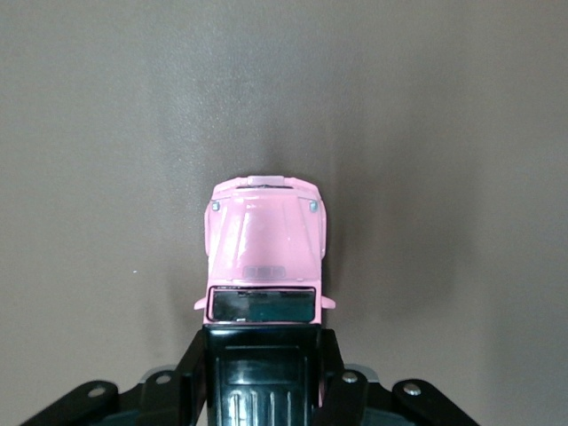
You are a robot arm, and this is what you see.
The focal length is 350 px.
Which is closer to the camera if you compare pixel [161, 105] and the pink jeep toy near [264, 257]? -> the pink jeep toy near [264, 257]
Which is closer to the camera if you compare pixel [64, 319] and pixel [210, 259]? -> pixel [210, 259]
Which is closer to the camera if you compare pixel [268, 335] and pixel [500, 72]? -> pixel [268, 335]
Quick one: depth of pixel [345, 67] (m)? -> 0.15 meters
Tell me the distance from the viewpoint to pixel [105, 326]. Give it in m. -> 0.17 meters
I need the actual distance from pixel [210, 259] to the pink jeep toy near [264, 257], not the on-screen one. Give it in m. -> 0.02 meters
